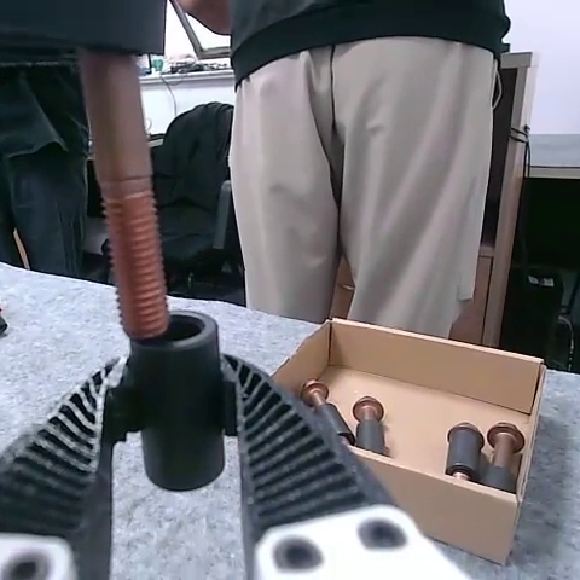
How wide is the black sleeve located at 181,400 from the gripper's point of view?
About 24 mm.

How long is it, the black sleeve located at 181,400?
About 42 mm.

